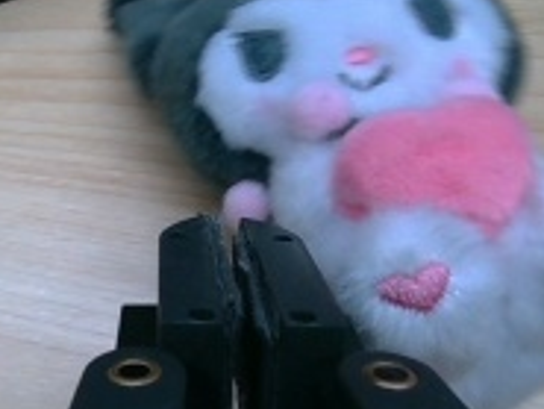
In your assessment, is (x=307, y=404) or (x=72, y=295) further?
(x=72, y=295)

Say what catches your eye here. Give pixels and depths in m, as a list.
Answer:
- pink heart (430,160): 0.099 m

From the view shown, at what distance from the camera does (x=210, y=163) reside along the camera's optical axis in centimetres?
10.9

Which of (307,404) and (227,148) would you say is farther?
(227,148)

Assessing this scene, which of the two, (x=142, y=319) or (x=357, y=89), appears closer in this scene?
(x=142, y=319)

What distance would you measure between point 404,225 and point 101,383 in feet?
0.165

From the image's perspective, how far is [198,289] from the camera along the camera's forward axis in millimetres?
82

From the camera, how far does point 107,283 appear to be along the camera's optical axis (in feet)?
0.435

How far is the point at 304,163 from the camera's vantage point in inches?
4.34

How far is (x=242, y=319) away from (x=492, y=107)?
5.1 centimetres

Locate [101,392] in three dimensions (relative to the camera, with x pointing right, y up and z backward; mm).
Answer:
(-18, -20, -65)

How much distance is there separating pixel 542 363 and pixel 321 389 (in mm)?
41

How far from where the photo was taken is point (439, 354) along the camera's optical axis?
3.50 inches

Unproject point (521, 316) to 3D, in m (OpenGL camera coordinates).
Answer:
(0.034, -0.016, -0.095)

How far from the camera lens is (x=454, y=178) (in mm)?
97

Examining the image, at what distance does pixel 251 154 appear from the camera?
0.342 ft

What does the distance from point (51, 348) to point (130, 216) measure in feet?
0.119

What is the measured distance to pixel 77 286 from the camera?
13.1 cm
